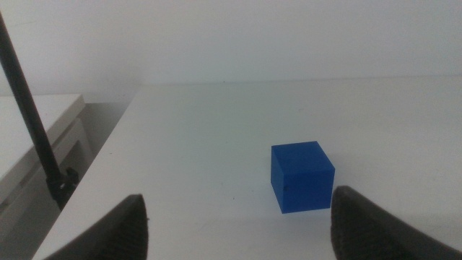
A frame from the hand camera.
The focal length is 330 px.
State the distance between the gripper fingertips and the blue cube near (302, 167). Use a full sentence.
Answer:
The gap from the gripper tips to the blue cube near (302, 167) is around 20.3cm.
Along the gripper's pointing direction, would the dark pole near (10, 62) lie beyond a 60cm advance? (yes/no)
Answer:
no
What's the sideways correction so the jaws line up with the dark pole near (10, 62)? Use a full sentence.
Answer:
The lateral move that lines the hand up with the dark pole near (10, 62) is 27.0cm left.
